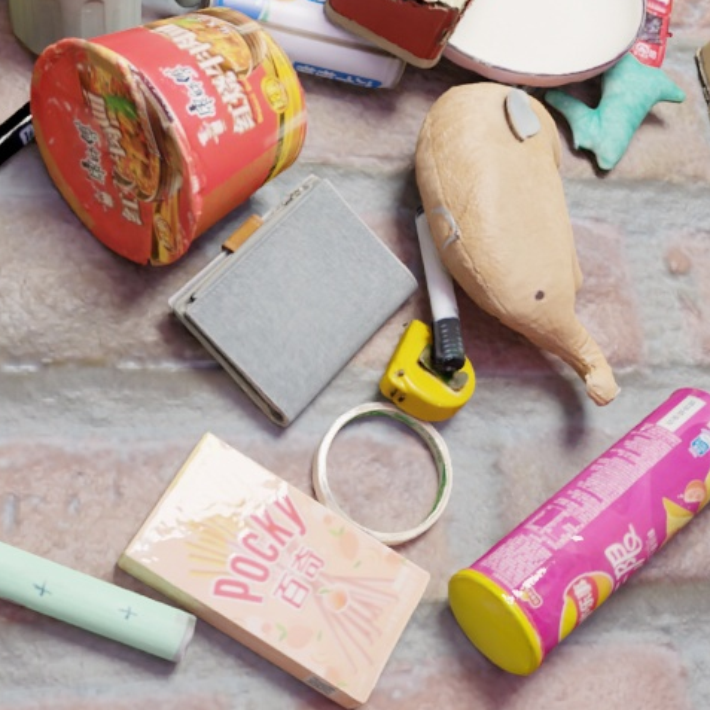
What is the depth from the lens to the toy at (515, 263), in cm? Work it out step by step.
Opposite edges: (521, 89), (595, 403)
True size across the line of sight ~ 20.9 cm
Size in pixels = sqrt((595 - 521)**2 + (403 - 89)**2) = 323 px
Focal length ~ 1370 px
Depth = focal length * true size / size in pixels = 1370 * 20.9 / 323 = 88.6 cm
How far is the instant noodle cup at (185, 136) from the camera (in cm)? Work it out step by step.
Opposite edges: (33, 126), (307, 126)
True size across the line of sight ~ 16.2 cm
Size in pixels = 307 - 33 = 274 px
Depth = focal length * true size / size in pixels = 1370 * 16.2 / 274 = 81.0 cm
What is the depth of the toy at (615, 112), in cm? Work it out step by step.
Opposite edges: (575, 149), (658, 68)
True size across the line of sight ~ 8.5 cm
Size in pixels = sqrt((658 - 575)**2 + (149 - 68)**2) = 116 px
Depth = focal length * true size / size in pixels = 1370 * 8.5 / 116 = 100.4 cm
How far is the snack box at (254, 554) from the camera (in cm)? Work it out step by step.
Opposite edges: (159, 498), (394, 648)
True size across the line of sight ~ 15.7 cm
Size in pixels = sqrt((394 - 159)**2 + (648 - 498)**2) = 279 px
Depth = focal length * true size / size in pixels = 1370 * 15.7 / 279 = 77.1 cm
